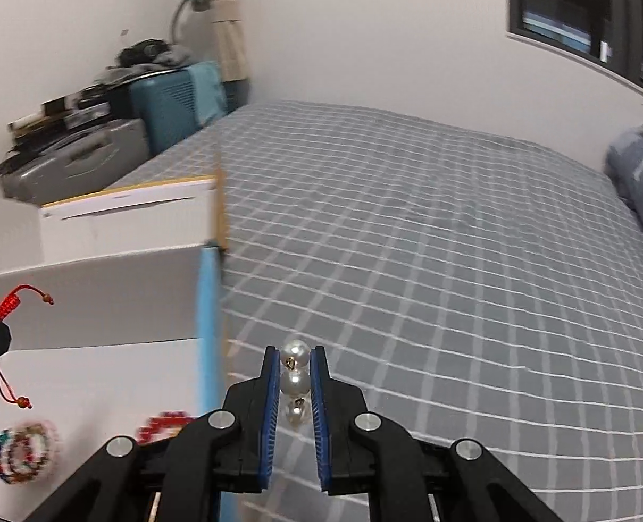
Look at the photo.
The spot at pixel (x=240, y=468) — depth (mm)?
The spot at pixel (x=240, y=468) sits about 60 mm away.
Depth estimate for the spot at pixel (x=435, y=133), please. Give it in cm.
I'd say 96.3 cm.
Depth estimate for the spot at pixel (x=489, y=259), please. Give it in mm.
503 mm from the camera.
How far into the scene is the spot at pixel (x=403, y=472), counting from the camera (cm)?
Estimated at 5.5 cm.
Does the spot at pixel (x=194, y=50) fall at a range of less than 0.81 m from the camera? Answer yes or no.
No.
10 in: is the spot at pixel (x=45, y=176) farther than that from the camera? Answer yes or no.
Yes.
